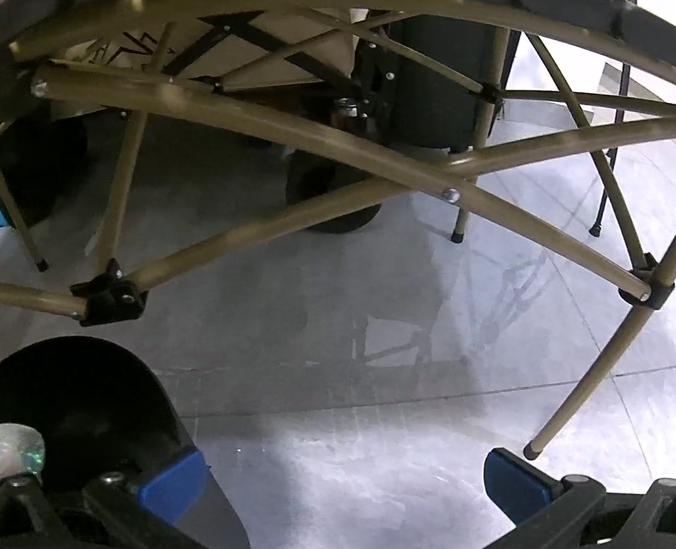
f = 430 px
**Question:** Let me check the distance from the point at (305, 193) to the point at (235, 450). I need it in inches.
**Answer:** About 17.3 inches.

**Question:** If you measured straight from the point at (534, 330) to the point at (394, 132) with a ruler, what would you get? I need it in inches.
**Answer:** About 18.6 inches.

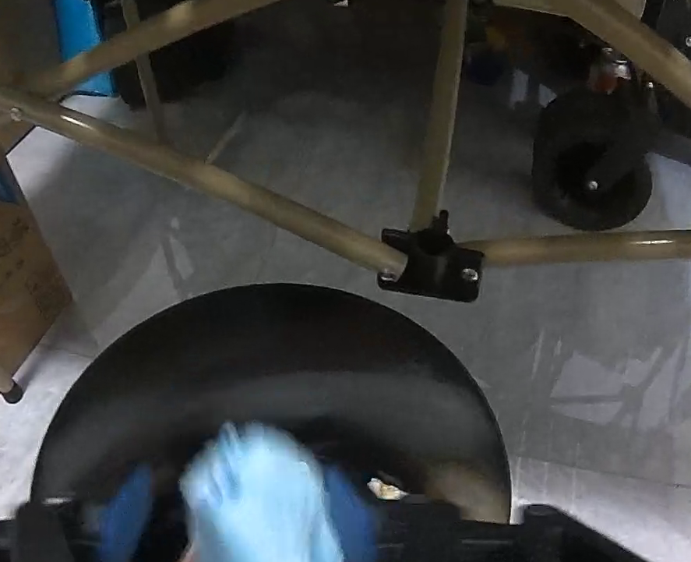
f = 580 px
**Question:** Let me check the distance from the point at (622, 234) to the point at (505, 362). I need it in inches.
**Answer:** About 15.4 inches.

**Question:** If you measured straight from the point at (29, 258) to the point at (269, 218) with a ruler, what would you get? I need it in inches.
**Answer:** About 17.1 inches.

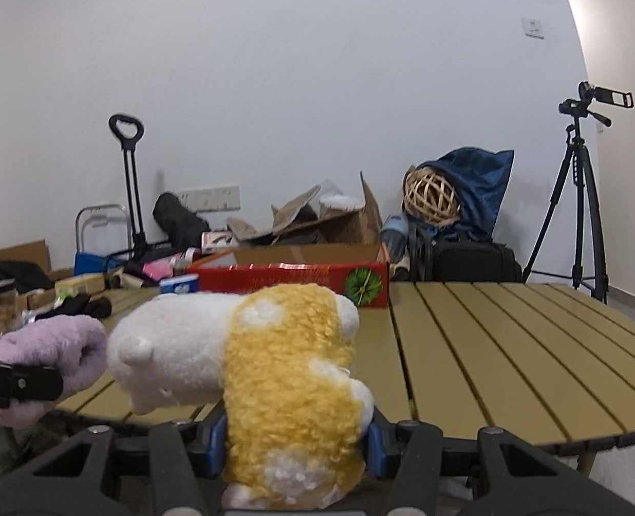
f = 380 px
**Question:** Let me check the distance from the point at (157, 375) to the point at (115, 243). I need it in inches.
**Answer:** About 60.1 inches.

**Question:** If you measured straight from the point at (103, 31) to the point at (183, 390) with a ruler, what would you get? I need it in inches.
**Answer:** About 73.1 inches.

